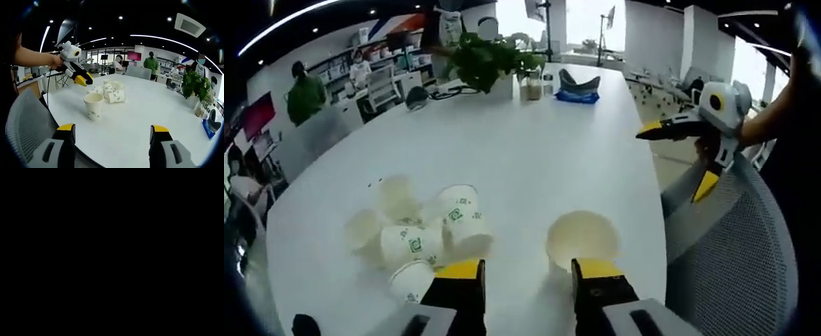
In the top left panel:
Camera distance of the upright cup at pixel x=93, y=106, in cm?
23.3 cm
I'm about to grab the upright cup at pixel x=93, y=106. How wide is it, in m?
0.057 m
